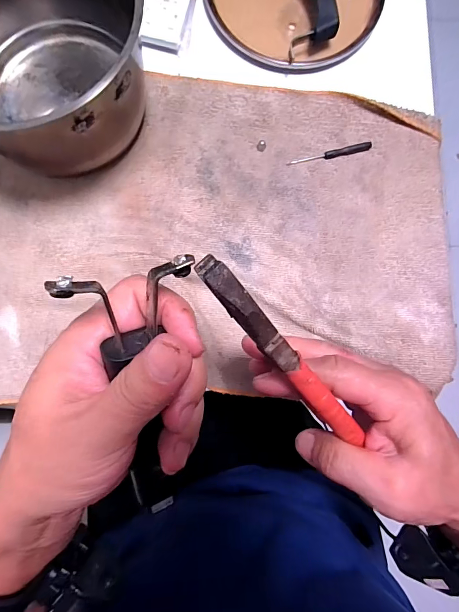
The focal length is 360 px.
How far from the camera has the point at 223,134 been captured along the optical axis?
0.342 meters

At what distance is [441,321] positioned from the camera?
332mm

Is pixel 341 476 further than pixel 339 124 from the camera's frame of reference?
No

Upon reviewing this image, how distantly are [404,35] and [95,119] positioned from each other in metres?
0.317

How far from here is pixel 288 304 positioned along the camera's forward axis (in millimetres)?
321

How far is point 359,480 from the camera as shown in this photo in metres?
0.200

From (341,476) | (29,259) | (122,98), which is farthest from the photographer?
(29,259)

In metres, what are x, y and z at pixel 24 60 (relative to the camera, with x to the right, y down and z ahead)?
(-0.194, -0.232, 0.338)

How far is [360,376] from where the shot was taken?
20.8 cm

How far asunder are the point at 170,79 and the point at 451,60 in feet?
5.341

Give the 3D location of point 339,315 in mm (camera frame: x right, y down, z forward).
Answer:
(102, 9, 330)

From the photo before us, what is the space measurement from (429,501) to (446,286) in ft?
0.698

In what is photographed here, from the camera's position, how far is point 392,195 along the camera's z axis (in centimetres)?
34.4

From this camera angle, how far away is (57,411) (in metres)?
0.153

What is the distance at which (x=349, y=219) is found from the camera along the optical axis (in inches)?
13.37

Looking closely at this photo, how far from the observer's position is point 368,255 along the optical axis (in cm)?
33.7

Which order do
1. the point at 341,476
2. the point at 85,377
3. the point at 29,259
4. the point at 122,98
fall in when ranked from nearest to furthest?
the point at 85,377
the point at 341,476
the point at 122,98
the point at 29,259

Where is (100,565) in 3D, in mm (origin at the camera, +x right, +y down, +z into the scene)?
(-79, 159, 218)

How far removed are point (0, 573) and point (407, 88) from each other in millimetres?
489

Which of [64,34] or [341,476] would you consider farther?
[64,34]

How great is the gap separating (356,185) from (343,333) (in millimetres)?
143

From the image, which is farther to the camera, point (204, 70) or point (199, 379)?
point (204, 70)

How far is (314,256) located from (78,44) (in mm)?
306
